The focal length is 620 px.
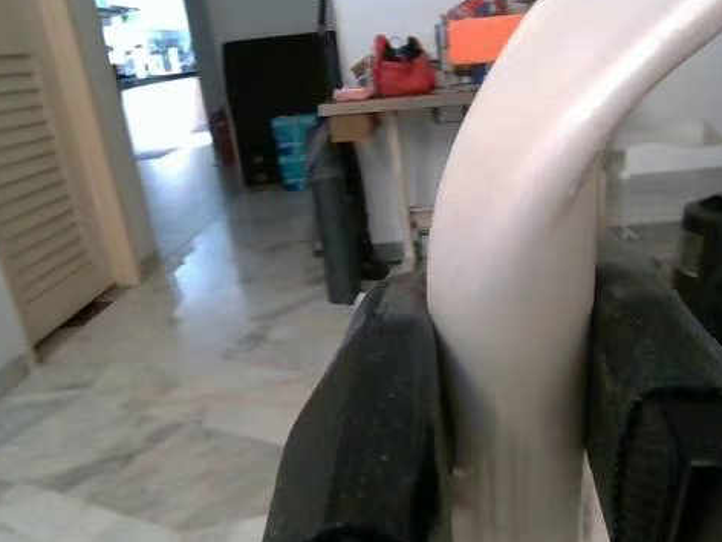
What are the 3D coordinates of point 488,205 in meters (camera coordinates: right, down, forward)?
(0.014, -0.007, 0.065)

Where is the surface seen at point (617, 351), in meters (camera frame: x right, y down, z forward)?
(0.029, 0.009, 0.069)

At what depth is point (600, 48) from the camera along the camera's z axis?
0.059 m

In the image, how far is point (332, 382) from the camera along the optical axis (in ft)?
0.216

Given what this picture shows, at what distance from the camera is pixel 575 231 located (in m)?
0.065

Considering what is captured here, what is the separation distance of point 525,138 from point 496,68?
1.2 cm

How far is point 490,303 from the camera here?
0.068 m

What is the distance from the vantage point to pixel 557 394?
75 mm

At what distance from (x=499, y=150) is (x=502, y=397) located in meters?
0.030

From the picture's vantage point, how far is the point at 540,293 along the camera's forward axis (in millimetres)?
67

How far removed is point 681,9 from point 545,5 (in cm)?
1.6

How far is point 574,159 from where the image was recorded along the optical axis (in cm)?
6.0

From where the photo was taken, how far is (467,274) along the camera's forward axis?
6.9 cm

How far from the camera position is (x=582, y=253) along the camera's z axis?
68 mm

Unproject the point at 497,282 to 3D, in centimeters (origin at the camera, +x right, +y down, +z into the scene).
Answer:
(1.5, 0.1, 6.7)
